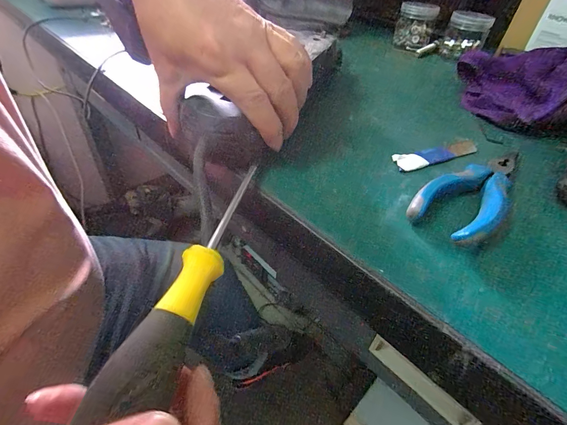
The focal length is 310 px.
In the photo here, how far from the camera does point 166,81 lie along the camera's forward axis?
8.99 inches

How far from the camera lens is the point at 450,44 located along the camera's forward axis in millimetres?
519

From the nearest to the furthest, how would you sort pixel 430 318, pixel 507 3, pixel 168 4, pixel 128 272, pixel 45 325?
1. pixel 430 318
2. pixel 168 4
3. pixel 45 325
4. pixel 128 272
5. pixel 507 3

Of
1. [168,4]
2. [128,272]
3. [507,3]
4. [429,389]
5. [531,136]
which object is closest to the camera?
[168,4]

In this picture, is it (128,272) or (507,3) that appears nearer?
(128,272)

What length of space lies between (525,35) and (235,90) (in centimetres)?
69.3

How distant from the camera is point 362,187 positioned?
24.3cm

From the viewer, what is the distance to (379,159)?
0.274 m

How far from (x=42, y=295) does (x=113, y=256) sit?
0.759 feet

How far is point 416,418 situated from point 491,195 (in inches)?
25.89

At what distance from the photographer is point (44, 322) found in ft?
0.757

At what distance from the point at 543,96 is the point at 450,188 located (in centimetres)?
20.5

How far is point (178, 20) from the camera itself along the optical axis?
199 mm

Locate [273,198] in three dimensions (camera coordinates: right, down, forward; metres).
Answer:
(-0.007, -0.010, 0.225)

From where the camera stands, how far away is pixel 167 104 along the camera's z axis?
24.0 centimetres

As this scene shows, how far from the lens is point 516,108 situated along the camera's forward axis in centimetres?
33.2

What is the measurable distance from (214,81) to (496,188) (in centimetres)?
21.5

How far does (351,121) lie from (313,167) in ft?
0.339

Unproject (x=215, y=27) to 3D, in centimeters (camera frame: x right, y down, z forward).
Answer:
(-4.3, -11.9, 19.9)

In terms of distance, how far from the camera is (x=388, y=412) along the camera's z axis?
69.1 cm

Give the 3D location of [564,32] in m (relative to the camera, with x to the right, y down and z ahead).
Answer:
(0.415, -0.266, 0.459)

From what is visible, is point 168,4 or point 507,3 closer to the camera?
point 168,4

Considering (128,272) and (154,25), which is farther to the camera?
(128,272)
